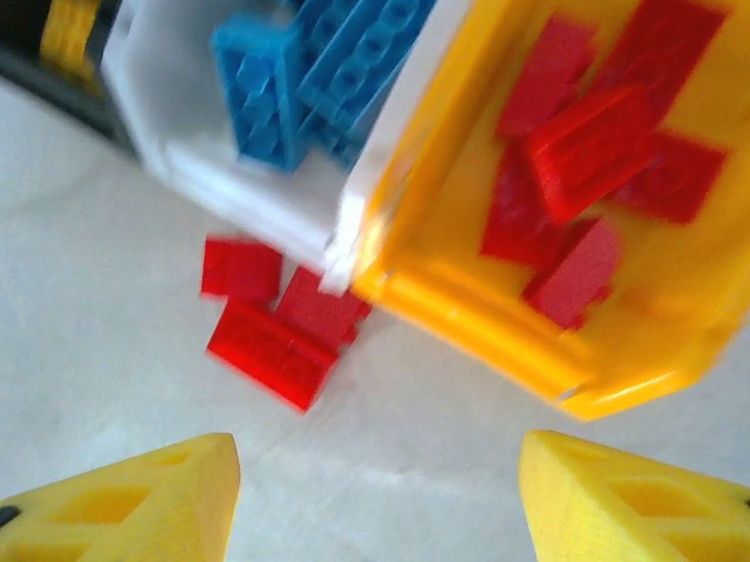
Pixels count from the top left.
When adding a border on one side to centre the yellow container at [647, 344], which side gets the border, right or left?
right

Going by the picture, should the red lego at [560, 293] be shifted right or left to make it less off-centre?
left

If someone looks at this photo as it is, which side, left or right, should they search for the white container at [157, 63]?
left

